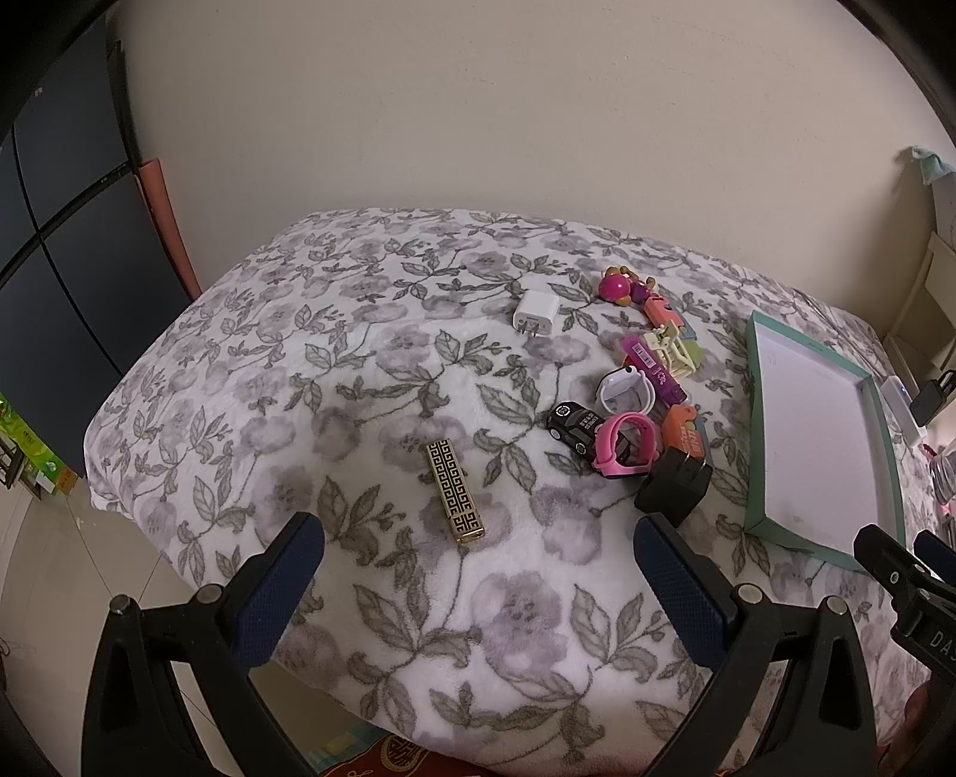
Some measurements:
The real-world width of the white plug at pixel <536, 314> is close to 4 centimetres.
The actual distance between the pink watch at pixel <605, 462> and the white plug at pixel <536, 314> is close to 18 centimetres.
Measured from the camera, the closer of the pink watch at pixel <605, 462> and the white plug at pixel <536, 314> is the pink watch.
